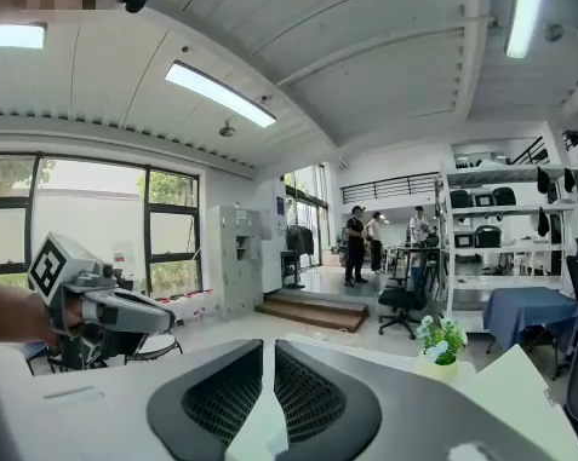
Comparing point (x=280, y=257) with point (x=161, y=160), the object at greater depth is point (x=280, y=257).
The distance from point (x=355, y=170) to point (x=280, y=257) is four hundred twelve centimetres.
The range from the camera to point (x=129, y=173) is two hundred twenty-eight centimetres.
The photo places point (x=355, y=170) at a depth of six hundred centimetres.
